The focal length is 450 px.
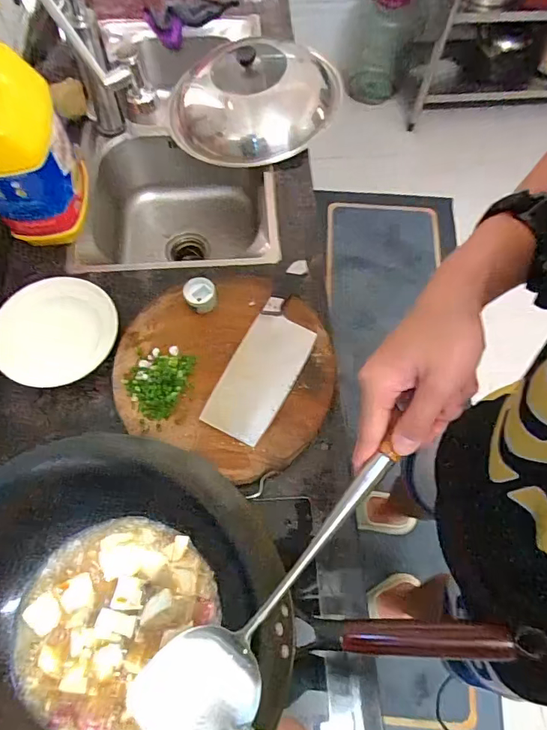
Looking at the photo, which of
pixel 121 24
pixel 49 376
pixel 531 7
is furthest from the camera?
pixel 531 7

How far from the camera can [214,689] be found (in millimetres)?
348

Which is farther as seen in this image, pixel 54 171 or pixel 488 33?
pixel 488 33

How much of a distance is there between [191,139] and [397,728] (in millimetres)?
1534

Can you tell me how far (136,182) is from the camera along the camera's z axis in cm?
109.9

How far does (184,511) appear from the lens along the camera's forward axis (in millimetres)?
569

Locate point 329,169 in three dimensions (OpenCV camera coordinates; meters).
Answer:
(0.225, -0.787, 1.896)

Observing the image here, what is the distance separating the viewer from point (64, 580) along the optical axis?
20.08 inches

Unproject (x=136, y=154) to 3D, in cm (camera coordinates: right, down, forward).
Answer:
(-31.2, -47.5, 105.1)

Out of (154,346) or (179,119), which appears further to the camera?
(179,119)

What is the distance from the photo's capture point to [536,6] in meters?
1.985

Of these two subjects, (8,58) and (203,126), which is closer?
(8,58)

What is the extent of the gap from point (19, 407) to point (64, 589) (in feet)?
1.042

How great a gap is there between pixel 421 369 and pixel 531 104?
104.70 inches

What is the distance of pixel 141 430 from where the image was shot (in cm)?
66.2

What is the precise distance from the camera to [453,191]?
2.084 metres

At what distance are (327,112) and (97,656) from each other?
1103 millimetres

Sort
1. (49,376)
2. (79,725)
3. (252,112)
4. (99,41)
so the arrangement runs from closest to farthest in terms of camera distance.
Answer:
(79,725) → (49,376) → (99,41) → (252,112)

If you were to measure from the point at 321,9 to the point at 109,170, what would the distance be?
1.700 metres

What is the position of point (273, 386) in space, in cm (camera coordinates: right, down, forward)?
(-0.1, 3.5, 68.7)

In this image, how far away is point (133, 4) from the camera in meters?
1.253

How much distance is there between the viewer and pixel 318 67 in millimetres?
1098

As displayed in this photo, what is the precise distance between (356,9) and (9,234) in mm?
2090
